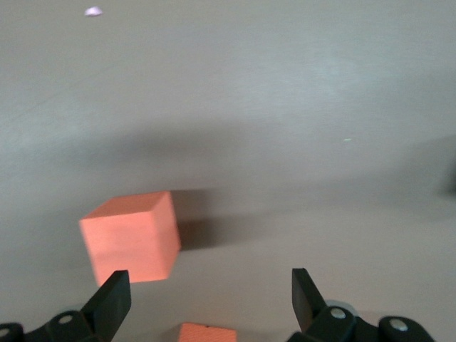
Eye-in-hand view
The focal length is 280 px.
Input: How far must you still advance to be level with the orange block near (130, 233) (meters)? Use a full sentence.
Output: Along the gripper's pointing direction, the orange block near (130, 233) lies ahead of the fingertips by 0.058 meters.
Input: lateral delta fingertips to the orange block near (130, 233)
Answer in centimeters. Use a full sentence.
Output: In the left-right direction, the orange block near (130, 233) is displaced from the claw by 6.8 centimeters left.
